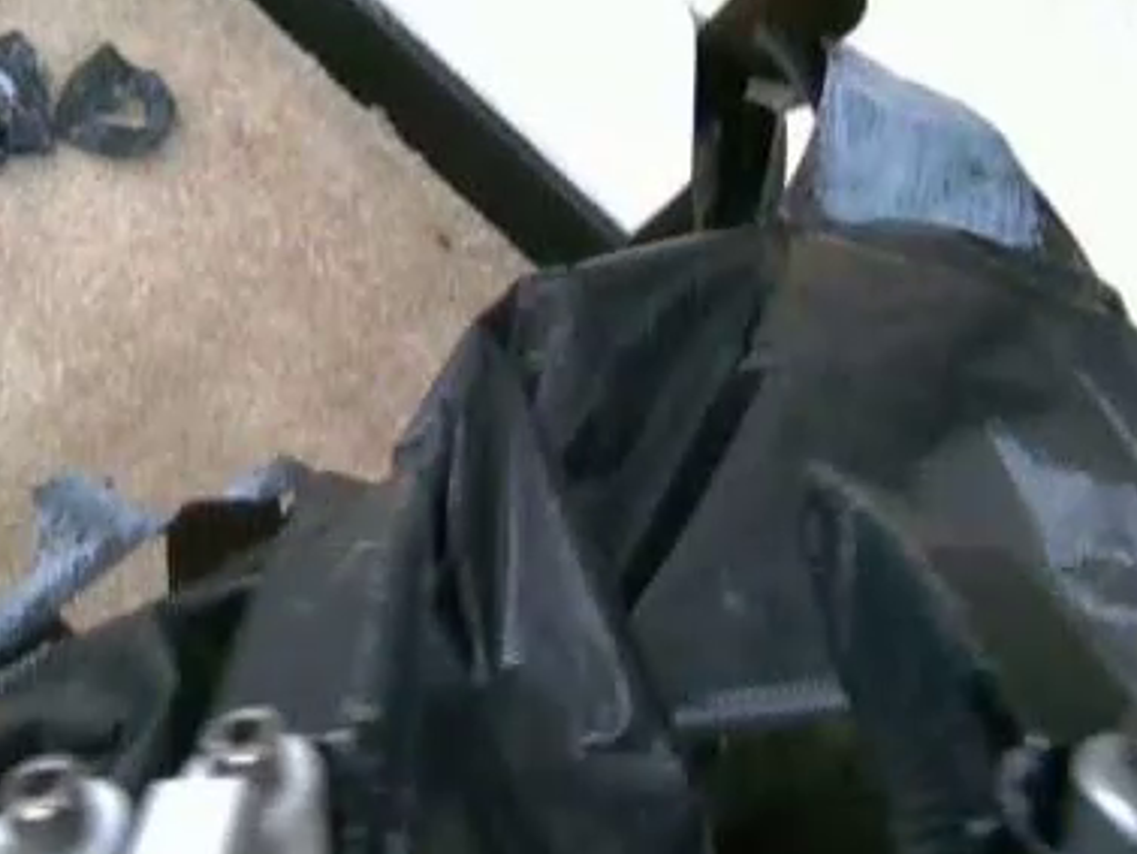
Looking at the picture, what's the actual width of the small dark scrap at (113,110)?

around 5.9 centimetres

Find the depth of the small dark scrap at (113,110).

around 53.7 centimetres

